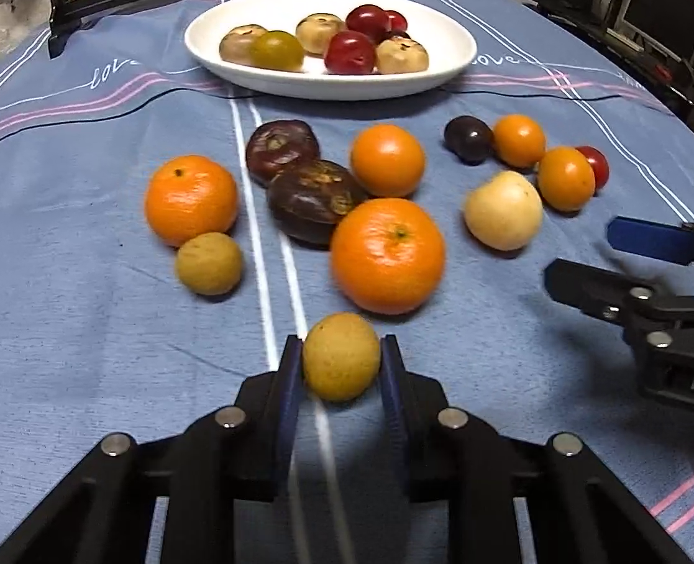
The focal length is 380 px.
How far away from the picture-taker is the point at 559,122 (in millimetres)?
265

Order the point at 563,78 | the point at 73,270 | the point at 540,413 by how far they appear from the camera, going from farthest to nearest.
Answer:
the point at 563,78 → the point at 73,270 → the point at 540,413

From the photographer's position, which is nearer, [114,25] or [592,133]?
[592,133]

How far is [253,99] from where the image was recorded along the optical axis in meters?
0.24

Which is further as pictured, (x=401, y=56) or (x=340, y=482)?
(x=401, y=56)

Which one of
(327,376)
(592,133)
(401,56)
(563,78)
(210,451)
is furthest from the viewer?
(563,78)

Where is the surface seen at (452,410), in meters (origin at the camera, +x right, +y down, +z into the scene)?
(0.024, 0.030, 0.083)

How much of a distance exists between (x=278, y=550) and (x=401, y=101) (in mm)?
277

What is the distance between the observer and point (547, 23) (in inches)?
17.74

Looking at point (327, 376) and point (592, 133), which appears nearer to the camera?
point (327, 376)

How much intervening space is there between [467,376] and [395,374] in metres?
0.06

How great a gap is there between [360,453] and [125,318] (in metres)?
0.11

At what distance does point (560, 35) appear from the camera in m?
0.41

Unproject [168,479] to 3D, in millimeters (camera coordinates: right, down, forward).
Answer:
(-36, 42, 65)

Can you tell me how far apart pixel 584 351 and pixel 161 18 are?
0.53 m

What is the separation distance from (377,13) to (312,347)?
0.985ft

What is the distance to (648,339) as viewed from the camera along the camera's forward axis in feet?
0.27

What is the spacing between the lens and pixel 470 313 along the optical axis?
16.0cm

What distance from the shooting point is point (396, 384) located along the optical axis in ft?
0.31

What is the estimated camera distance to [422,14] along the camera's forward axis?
1.068 feet

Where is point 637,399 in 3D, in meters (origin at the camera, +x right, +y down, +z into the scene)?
(0.137, 0.059, 0.136)

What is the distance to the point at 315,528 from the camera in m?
0.11

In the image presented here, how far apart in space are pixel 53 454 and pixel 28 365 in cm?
4.5
